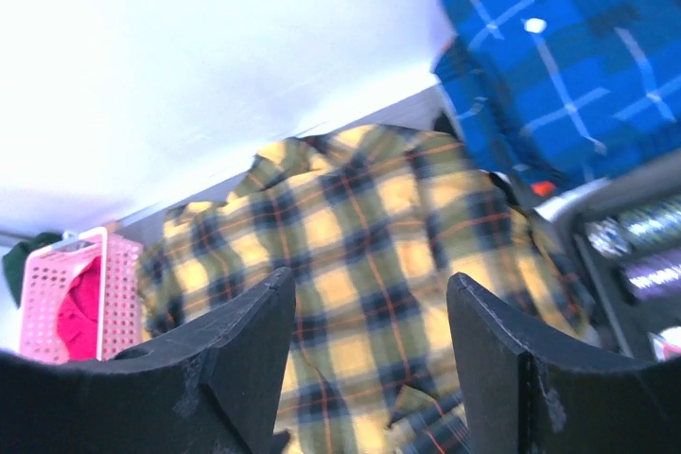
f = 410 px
<question>A crop window starts centred on the image; to bring it closer to the plaid cloth seen at x=582, y=96, should it slide left or right?</question>
<answer>Right</answer>
<question>If this photo were flipped left to right, which half would the part of the plaid cloth seen at x=582, y=96 appear in, left or right?</question>
<answer>Left</answer>
